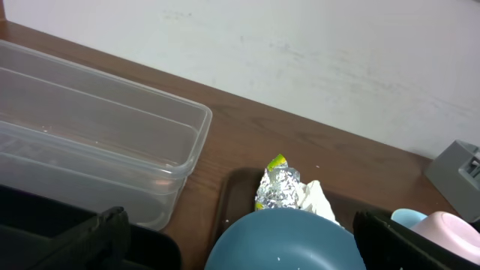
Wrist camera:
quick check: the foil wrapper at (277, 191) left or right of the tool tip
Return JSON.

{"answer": "right"}

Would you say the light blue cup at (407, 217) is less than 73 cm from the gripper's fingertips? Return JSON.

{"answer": true}

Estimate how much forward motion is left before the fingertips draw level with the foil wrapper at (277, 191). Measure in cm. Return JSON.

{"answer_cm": 18.4}

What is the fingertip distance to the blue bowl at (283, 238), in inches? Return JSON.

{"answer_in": 8.0}

